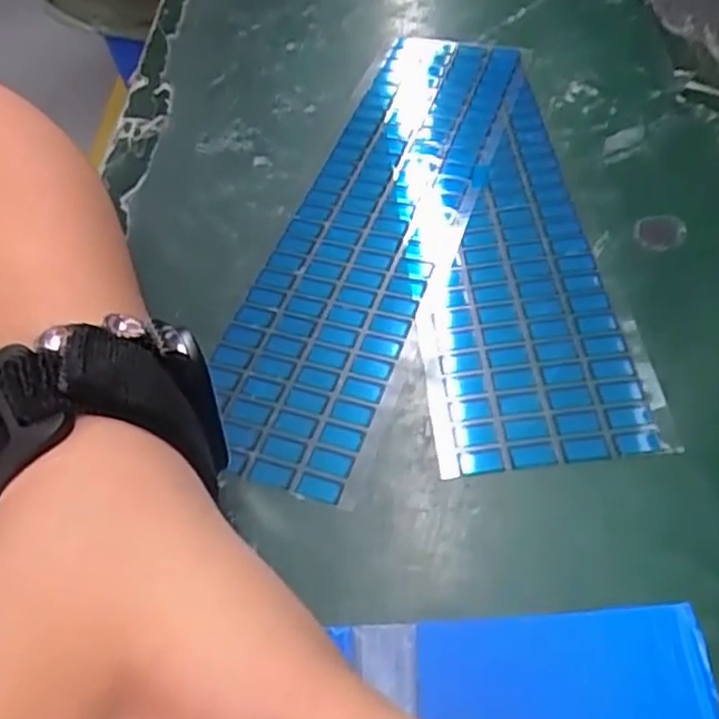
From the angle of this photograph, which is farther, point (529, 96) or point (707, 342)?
point (529, 96)

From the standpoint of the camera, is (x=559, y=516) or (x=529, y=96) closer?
(x=559, y=516)

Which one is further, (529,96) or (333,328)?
(529,96)

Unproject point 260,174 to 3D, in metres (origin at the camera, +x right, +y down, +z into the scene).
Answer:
(-0.043, -0.081, 0.316)

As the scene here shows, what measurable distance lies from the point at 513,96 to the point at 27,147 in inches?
8.22

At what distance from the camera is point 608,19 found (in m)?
0.372

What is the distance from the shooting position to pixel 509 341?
25.1 cm

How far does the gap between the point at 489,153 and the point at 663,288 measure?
3.84 inches

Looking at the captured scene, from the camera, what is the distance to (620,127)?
313 mm

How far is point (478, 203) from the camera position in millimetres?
292

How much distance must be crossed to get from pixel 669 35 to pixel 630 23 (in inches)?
0.82

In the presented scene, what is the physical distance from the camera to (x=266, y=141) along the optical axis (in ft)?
1.086

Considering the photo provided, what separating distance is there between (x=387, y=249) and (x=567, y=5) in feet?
0.650

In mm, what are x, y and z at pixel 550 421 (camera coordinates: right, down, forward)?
(61, 20, 230)

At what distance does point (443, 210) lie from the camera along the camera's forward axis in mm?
290

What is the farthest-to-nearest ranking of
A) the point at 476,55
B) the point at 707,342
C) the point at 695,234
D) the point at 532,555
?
1. the point at 476,55
2. the point at 695,234
3. the point at 707,342
4. the point at 532,555

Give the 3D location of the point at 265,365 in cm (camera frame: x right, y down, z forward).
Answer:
(-3.3, 0.2, 25.4)

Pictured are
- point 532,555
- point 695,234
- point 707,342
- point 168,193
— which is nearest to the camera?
point 532,555

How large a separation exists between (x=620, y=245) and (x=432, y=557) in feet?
0.469

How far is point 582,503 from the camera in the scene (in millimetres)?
214

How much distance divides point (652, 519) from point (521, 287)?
0.095 meters

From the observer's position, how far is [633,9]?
37.1 centimetres

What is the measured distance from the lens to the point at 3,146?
24.9 centimetres
